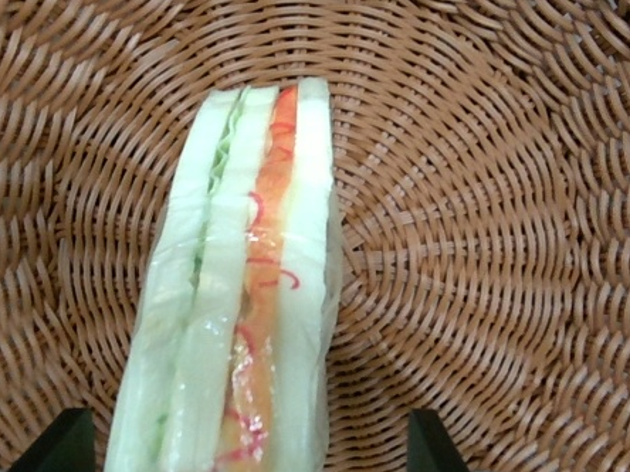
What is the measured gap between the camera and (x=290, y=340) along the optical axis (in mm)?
136

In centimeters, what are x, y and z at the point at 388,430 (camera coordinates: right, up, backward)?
(3.1, -8.2, -23.2)

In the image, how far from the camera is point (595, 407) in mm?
212

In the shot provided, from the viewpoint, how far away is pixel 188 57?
217mm

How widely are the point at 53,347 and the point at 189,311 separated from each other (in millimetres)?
121

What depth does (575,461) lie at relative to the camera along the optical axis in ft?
0.69

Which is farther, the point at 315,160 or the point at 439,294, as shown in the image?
the point at 439,294

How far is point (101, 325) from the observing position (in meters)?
0.23

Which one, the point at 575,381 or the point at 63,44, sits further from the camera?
the point at 575,381

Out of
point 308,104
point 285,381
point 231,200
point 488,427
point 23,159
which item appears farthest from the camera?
point 488,427

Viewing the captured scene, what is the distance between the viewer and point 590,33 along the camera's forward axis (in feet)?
0.63

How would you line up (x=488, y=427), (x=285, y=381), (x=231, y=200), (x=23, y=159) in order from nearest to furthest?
(x=285, y=381) → (x=231, y=200) → (x=23, y=159) → (x=488, y=427)

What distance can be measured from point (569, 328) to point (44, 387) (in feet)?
0.71

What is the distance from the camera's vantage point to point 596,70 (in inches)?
7.75

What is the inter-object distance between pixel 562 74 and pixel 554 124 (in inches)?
0.82

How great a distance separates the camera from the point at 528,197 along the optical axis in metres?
0.22

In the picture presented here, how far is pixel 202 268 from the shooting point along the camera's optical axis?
14.4 cm

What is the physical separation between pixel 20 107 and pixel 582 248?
0.22 metres

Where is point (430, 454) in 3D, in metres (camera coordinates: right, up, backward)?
(0.026, -0.049, -0.123)

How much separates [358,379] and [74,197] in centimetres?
13.9

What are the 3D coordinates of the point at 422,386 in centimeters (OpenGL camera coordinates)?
(4.4, -6.2, -22.9)

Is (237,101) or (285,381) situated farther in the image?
(237,101)

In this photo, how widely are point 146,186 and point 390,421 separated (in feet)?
0.46
